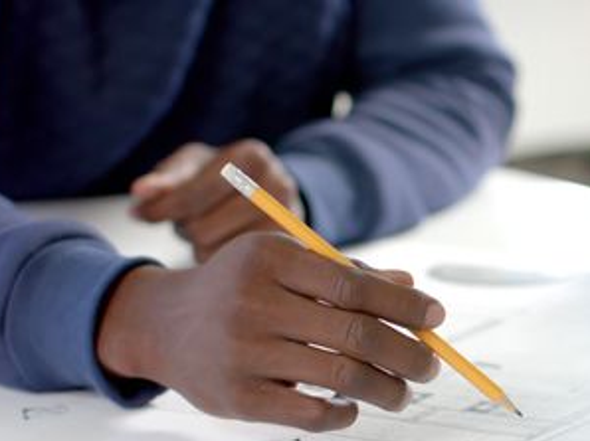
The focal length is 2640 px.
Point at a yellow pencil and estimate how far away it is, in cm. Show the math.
Location: (341, 258)
Edge pixels: (222, 167), (519, 412)
Span in pixels = sqrt((519 - 222)^2 + (412 - 167)^2) = 385 px
Physical span ≈ 17.8 cm
Depth = focal length * physical span / span in pixels = 2640 * 17.8 / 385 = 122.1 cm
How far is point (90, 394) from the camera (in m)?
1.27
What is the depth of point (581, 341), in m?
1.35
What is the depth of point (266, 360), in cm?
117.7
